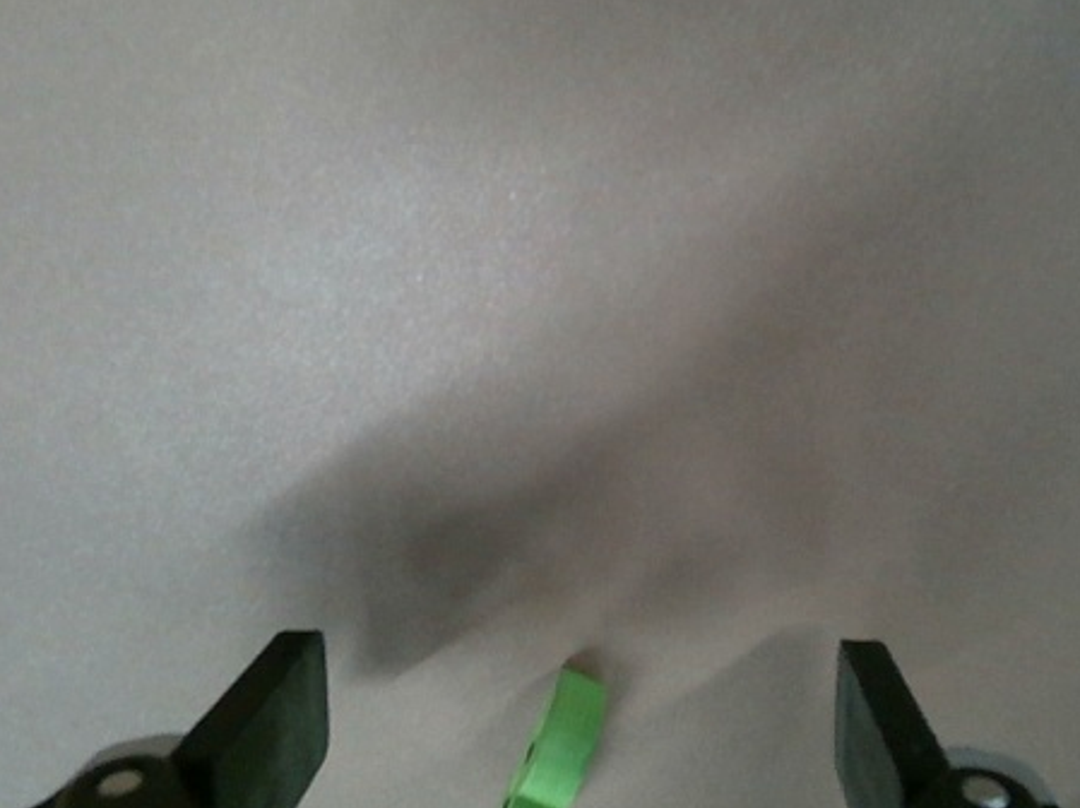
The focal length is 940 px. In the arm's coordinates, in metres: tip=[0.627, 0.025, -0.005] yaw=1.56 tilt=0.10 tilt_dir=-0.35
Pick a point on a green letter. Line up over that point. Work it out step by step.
Green letter: at (549, 780)
Spot straight below the gripper: (581, 689)
Error right in the picture ≈ -0.003 m
Error up in the picture ≈ -0.004 m
Picture right, in the arm's axes = (cos(yaw), sin(yaw)) = (cos(1.56), sin(1.56)) = (0.011, 1.000)
Picture up, in the arm's axes = (-sin(yaw), cos(yaw)) = (-1.000, 0.011)
Move = error right × picture right + error up × picture up = -0.003 × (0.011, 1.000) + (-0.004) × (-1.000, 0.011) = (0.004, -0.003) m
Target = tip + move = (0.627, 0.025) + (0.004, -0.003) = (0.631, 0.022) m
Length of the move = √(0.004² + (-0.003)²) = 0.005 m
Lined up before the move (within 0.02 m)? 0.005 < 0.02, so yes
